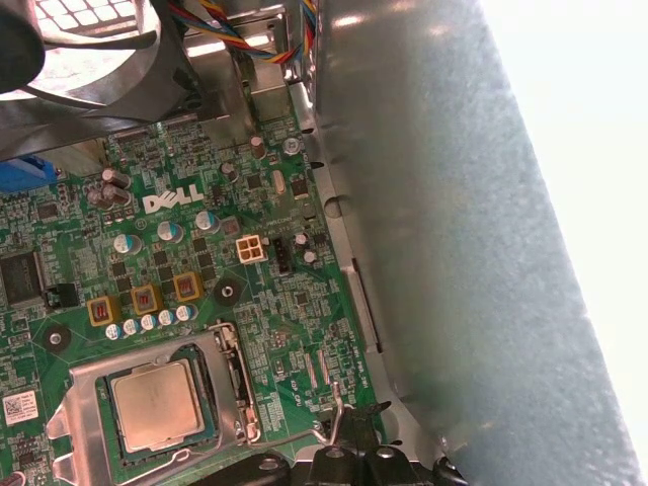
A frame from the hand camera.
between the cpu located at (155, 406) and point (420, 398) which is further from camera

I'd go with the cpu located at (155, 406).

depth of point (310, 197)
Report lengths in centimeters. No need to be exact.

The camera is 18 centimeters from point (310, 197).

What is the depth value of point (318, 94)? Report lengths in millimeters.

165 millimeters from the camera.

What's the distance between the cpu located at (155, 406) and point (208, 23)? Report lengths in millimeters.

It comes to 146 millimeters.

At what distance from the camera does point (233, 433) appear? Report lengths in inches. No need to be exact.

Maybe 7 inches.

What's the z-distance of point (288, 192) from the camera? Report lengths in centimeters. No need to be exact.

18 centimeters.

